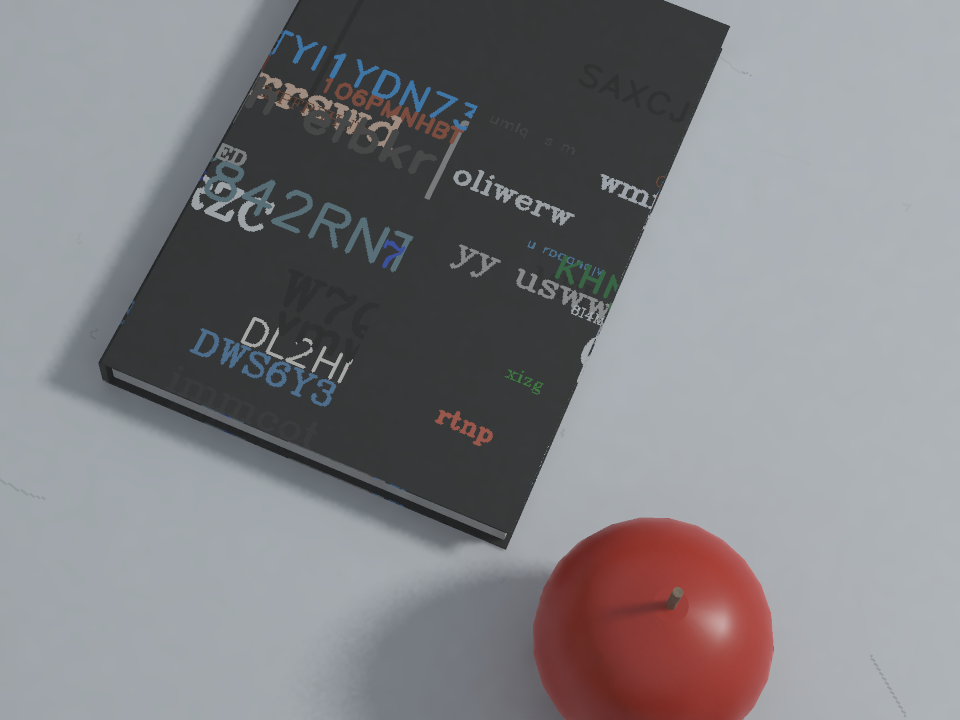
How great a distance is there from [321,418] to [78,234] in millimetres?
93

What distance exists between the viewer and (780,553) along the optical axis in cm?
53.2

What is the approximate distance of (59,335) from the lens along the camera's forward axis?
54.3 cm

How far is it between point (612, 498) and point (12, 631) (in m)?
0.16

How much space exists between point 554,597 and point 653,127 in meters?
0.16

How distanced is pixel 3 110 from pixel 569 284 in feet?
0.57

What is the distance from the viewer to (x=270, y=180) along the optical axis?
553mm

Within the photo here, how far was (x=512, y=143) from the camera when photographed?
0.56 metres

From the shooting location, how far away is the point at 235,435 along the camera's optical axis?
53.4cm

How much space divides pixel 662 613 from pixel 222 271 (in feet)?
0.53

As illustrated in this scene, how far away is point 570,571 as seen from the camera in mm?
480

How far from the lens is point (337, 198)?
55.2 centimetres

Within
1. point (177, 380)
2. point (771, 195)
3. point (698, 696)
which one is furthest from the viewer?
point (771, 195)

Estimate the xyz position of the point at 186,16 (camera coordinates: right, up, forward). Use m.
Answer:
(-0.088, 0.103, 0.588)

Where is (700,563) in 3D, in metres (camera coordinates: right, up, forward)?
(0.053, -0.049, 0.474)

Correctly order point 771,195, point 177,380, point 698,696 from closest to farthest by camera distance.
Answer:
point 698,696
point 177,380
point 771,195

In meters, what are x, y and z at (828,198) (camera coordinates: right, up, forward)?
(0.103, 0.048, 0.579)

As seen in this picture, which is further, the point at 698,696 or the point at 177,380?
the point at 177,380

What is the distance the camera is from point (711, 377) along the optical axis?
55.2cm

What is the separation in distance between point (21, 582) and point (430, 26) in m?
0.20

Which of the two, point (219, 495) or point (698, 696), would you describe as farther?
point (219, 495)

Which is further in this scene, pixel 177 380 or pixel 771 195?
pixel 771 195

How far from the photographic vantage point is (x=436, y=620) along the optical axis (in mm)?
517
